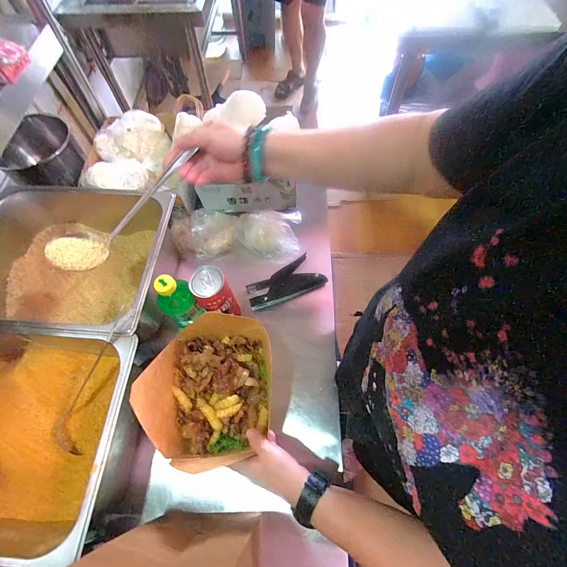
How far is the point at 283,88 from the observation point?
2066 mm

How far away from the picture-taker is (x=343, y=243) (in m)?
1.464

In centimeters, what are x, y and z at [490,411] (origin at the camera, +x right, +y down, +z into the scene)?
(13.4, 8.3, 20.0)

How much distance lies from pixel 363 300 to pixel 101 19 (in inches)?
71.31

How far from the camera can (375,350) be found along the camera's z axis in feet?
1.071

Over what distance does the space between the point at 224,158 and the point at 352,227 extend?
109.1cm

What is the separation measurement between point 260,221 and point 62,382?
428mm

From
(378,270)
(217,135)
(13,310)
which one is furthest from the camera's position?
(378,270)

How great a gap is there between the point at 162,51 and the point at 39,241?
1524 mm

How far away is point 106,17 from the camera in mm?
1404

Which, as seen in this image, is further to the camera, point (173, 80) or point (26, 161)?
point (173, 80)

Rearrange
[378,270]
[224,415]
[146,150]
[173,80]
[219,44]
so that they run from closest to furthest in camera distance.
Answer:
[224,415] → [146,150] → [378,270] → [173,80] → [219,44]

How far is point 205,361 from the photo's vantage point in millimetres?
490

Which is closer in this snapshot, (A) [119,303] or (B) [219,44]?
(A) [119,303]

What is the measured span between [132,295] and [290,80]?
204.4 centimetres

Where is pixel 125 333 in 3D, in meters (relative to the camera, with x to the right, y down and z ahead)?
(-0.223, 0.071, 0.439)

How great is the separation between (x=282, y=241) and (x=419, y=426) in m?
0.450

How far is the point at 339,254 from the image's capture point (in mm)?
1492

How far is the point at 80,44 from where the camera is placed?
1.349m

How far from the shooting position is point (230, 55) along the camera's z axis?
7.778 feet

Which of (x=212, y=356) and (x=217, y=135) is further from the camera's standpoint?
(x=212, y=356)

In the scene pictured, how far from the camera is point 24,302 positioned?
1.914 ft

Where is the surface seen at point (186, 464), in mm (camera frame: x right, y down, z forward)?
(-135, 250, 429)
